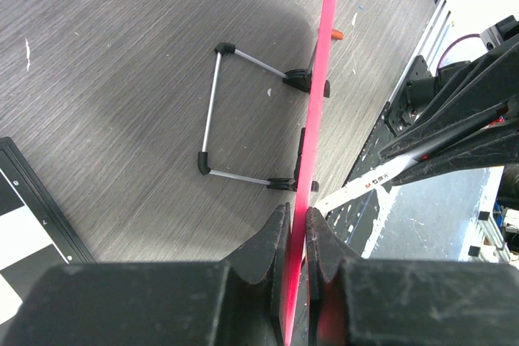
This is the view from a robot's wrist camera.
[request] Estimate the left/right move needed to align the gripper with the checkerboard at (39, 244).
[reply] Approximately 20.4 centimetres to the left.
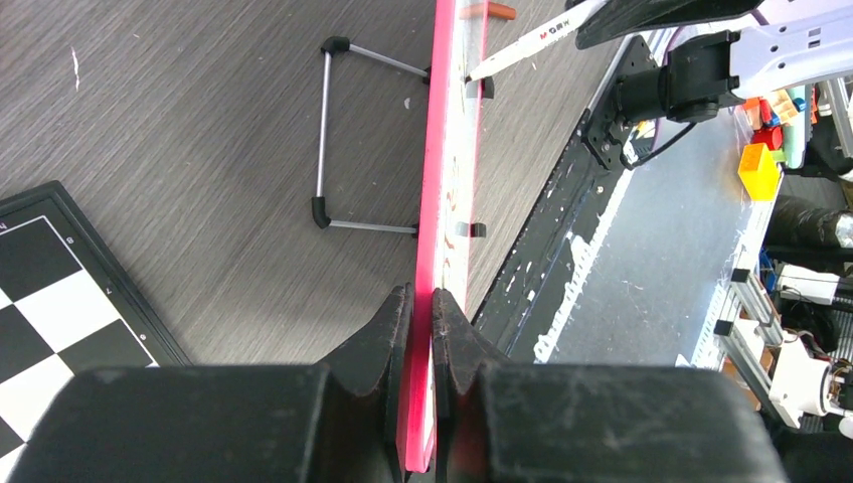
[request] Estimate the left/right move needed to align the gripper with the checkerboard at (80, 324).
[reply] Approximately 20.2 centimetres to the left.
